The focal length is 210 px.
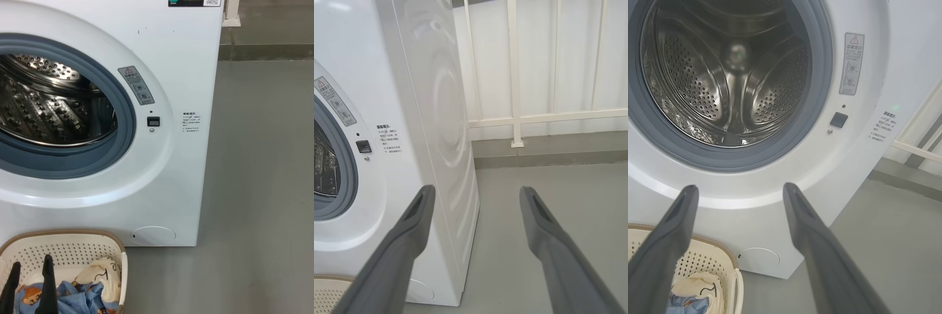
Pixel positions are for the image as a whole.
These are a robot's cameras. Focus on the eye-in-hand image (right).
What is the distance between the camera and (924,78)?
0.316 metres

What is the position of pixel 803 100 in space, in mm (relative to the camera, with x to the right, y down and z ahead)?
(28, -84, 334)

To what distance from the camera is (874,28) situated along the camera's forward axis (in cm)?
28.5

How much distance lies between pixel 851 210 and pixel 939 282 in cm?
35.8

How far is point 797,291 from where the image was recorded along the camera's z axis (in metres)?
0.563

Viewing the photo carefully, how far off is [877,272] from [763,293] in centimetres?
40.8

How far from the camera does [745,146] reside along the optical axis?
0.381 m

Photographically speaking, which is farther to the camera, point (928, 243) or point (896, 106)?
point (928, 243)

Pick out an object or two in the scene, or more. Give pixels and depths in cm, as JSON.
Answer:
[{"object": "drum", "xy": [729, 74], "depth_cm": 56.3}]

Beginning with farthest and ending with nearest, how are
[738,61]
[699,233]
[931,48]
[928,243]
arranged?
[928,243] > [738,61] > [699,233] > [931,48]

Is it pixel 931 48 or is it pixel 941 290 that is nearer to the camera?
pixel 931 48

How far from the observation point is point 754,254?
48.9 centimetres

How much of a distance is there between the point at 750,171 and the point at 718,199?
0.088 metres

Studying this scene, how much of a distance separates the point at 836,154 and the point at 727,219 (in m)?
0.238

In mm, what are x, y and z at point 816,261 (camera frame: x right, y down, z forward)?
(10, 35, 76)

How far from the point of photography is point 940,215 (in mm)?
1274

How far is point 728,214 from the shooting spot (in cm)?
41.4

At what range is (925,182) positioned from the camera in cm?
142.0
